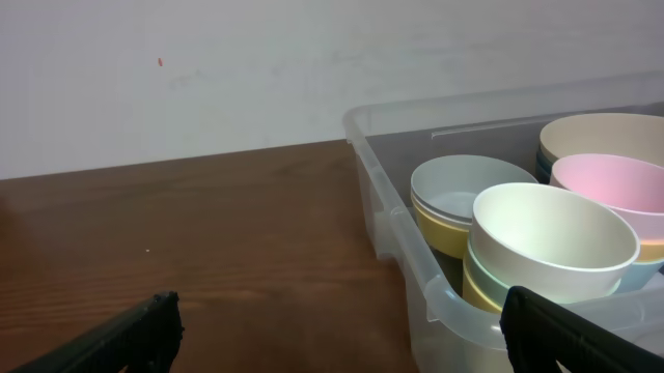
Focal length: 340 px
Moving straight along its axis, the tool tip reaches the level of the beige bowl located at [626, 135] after 28.0 cm.
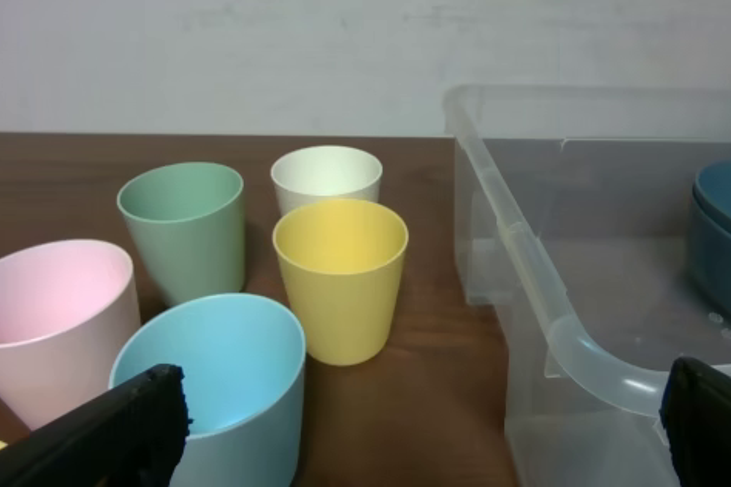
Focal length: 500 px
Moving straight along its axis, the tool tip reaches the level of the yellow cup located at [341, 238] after 21.7 cm.
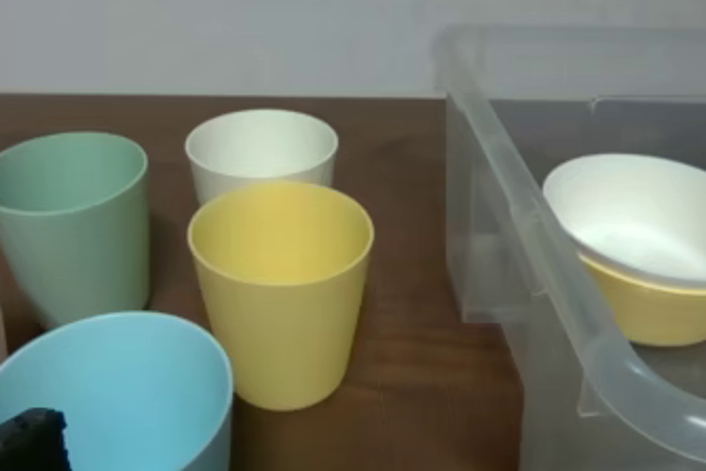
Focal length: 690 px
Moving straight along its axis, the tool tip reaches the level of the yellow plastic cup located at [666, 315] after 19.1 cm.
